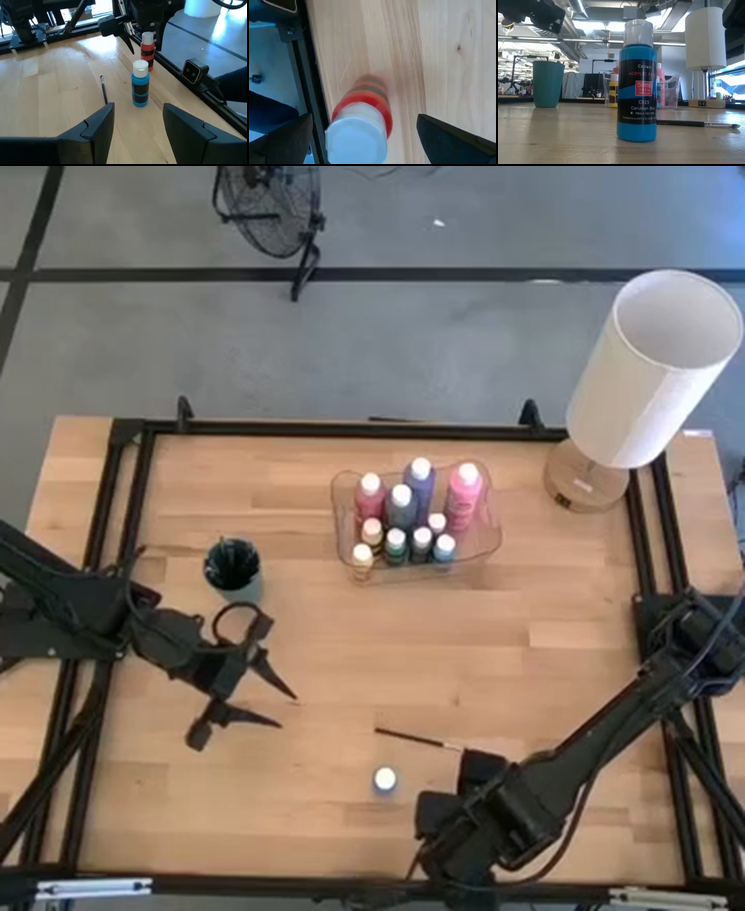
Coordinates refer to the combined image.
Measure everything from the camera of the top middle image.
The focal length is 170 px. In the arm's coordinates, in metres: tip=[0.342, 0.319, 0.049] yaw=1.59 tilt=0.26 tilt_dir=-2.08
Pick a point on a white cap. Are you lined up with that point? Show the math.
White cap: at (358, 140)
Spot straight below the gripper: (366, 120)
Error right in the image ~ 0.002 m
Error up in the image ~ 0.009 m (measured in the arm's xy plane; from this camera angle, the point appears below the landing spot)
Image right, in the arm's axes = (cos(yaw), sin(yaw)) = (cos(1.59), sin(1.59)) = (-0.019, 1.000)
Image up, in the arm's axes = (-sin(yaw), cos(yaw)) = (-1.000, -0.019)
Move = error right * image right + error up * image up = 0.002 * (-0.019, 1.000) + 0.009 * (-1.000, -0.019) = (-0.009, 0.002) m
Goal = tip + move = (0.342, 0.319) + (-0.009, 0.002) = (0.333, 0.321) m
Distance to move = sqrt((-0.009)**2 + 0.002**2) = 0.009 m
Lined up (within 0.02 m)? 0.009 < 0.02, so yes
